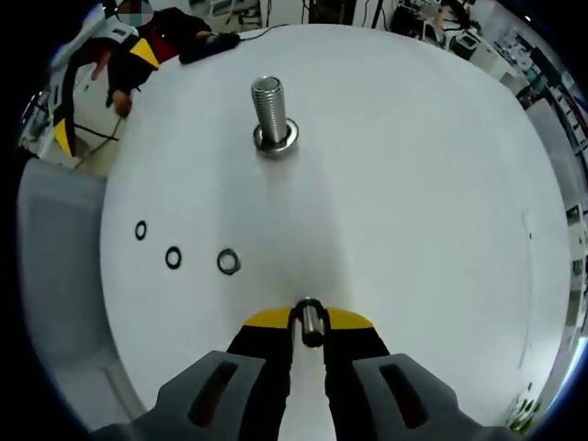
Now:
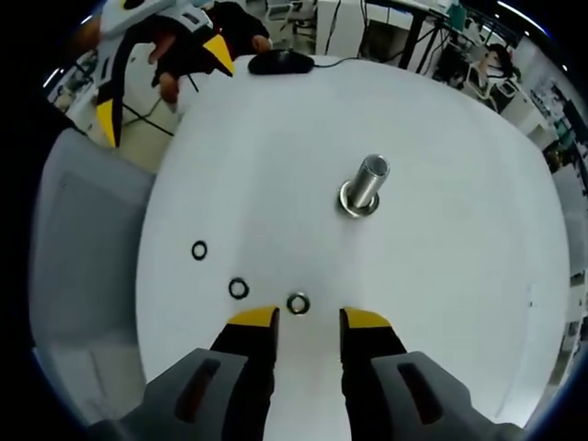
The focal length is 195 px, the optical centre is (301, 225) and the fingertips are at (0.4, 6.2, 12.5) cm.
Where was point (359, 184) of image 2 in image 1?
[263, 114]
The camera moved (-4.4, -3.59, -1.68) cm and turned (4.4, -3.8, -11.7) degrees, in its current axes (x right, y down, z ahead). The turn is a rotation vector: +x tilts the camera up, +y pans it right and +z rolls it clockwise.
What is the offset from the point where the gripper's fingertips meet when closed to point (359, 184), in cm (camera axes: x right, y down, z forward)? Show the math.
In image 1: (263, 114)
Lens distortion: significant, but it mostly cancels in the depth
Without the rotation = (263, 114) rotated by (-4.4, 3.8, 11.7) degrees = (298, 130)
Parallax in x = 298 - 359 = -61 px
Pixels from centre = 298 - 301 = -3 px
Depth = (focal length * move right - pixels from centre * move ahead) / parallax = (195 * (-4.4) - (-3) * (-1.68)) / (-61) = (-858 - 5.04) / (-61) = -863.04 / (-61) = 14.1 cm
Right of the camera: about 4.4 cm
Down from the camera: about -3.1 cm
Offset = (right, down, depth) - fingertips = (4.4, -3.1, 14.1) - (0.4, 6.2, 12.5) = (4.0, -9.3, 1.6) cm
Would closing now pinch that exact spot? no
